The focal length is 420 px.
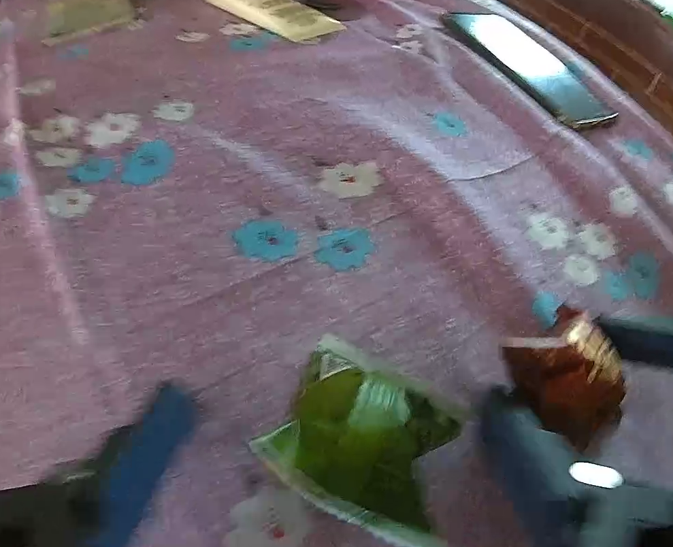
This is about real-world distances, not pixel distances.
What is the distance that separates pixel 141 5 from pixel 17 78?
0.462 ft

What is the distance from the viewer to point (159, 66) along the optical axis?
0.220m

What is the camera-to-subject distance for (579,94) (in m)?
0.266

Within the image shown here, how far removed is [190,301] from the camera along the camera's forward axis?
135 mm

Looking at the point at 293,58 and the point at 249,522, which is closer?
the point at 249,522

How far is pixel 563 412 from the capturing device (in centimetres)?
10.8

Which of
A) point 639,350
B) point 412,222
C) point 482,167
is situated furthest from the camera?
point 482,167

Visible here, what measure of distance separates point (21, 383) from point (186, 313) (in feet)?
0.211

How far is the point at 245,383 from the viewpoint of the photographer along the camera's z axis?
12.2cm

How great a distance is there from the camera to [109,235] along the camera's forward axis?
0.144m

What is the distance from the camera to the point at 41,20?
26.4 cm

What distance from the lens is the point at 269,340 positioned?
132 millimetres

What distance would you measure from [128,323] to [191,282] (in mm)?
27

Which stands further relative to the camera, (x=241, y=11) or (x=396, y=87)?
(x=241, y=11)

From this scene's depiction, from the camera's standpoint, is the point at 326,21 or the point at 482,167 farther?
the point at 326,21

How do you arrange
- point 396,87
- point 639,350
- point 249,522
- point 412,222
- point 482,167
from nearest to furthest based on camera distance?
point 249,522
point 639,350
point 412,222
point 482,167
point 396,87

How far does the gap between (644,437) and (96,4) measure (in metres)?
0.491

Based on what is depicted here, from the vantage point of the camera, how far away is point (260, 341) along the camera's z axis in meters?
0.131

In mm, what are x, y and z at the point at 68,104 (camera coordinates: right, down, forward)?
(-151, -96, 187)

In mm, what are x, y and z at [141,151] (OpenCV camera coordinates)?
(-90, -56, 172)

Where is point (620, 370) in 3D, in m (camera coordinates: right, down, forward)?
(0.089, 0.030, 0.107)

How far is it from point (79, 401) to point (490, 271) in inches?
6.17

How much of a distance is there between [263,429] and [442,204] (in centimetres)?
12.0
